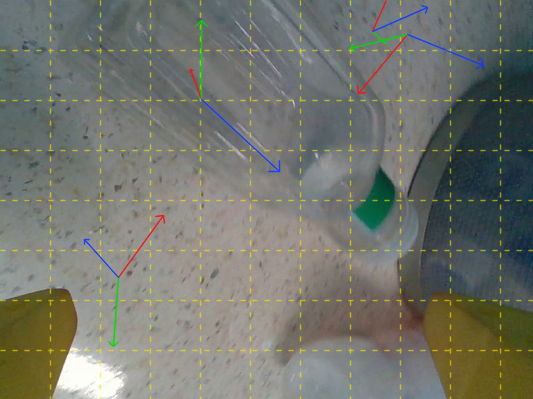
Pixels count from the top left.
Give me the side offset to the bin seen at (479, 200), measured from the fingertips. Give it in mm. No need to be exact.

In the left-right direction, the bin seen at (479, 200) is displaced from the claw by 130 mm right.

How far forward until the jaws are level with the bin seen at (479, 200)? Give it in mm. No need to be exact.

Only counting the approach direction, the bin seen at (479, 200) is forward of the fingertip plane by 105 mm.

